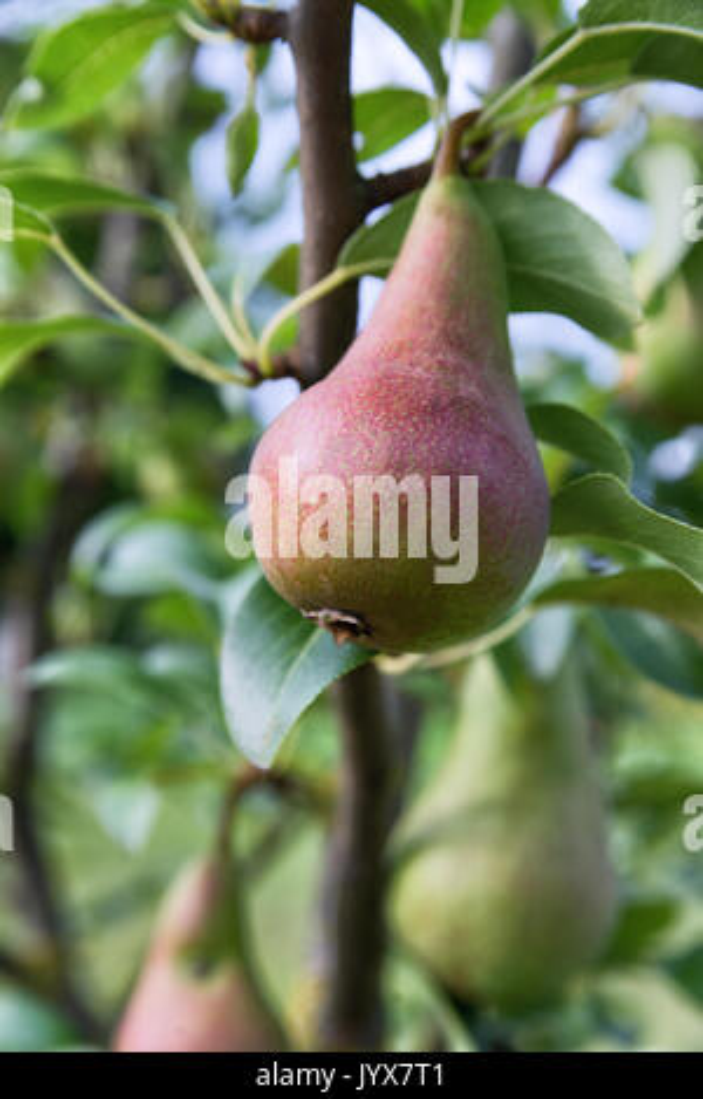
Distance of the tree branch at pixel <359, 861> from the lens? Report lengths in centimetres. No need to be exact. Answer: 53 cm
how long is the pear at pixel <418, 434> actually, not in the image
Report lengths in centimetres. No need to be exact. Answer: 10 cm
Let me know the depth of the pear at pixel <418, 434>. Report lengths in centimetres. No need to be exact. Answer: 34 cm
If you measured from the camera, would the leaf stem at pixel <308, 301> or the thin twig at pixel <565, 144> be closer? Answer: the leaf stem
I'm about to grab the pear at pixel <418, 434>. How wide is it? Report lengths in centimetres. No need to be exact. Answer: 5 cm
